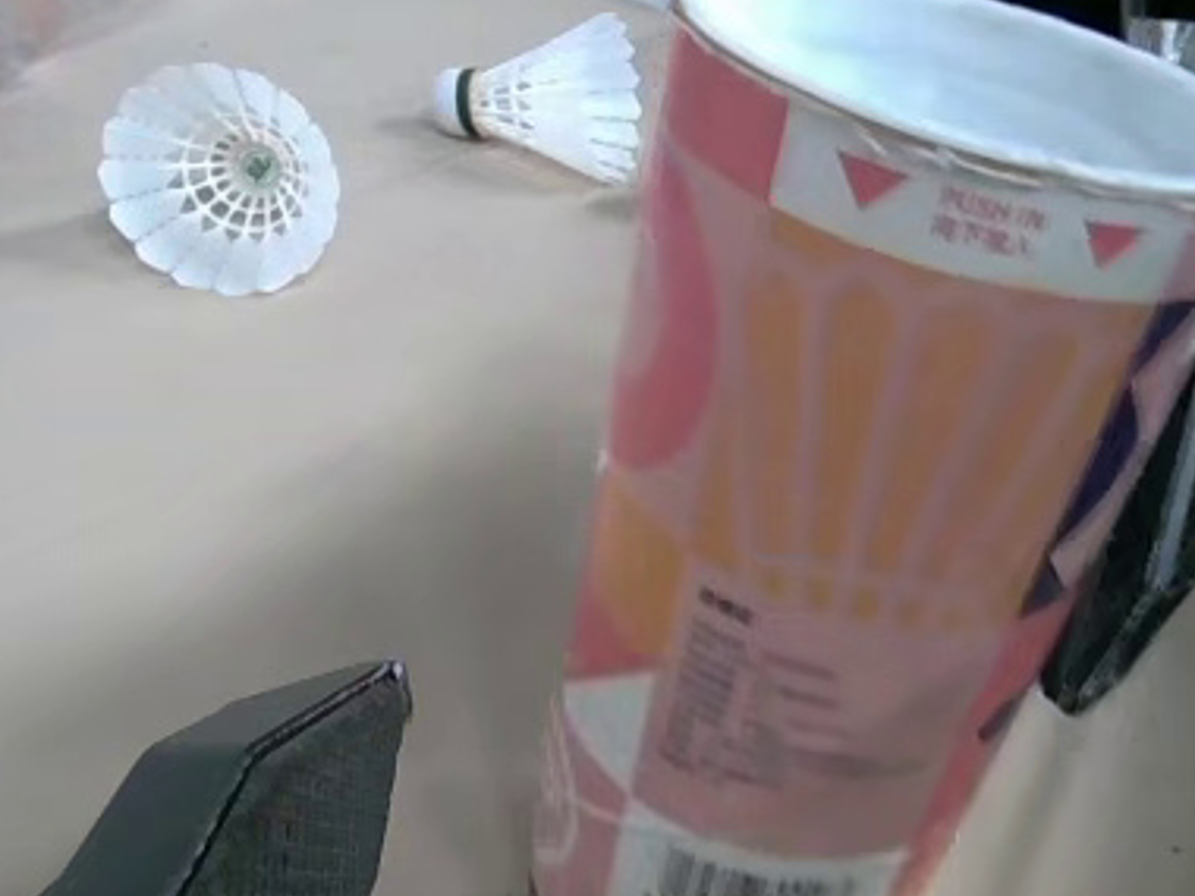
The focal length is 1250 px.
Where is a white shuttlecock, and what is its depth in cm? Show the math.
Location: (215, 165)
Edge pixels: (205, 288), (234, 70)
Span in pixels = √((234 - 205)² + (288 - 70)²) = 220 px
True span ≈ 5.9 cm
Depth = focal length × true span / span in pixels = 1250 × 5.9 / 220 = 33.5 cm
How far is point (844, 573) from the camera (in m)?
0.137
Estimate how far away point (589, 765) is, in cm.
16.9
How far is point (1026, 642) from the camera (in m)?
0.150
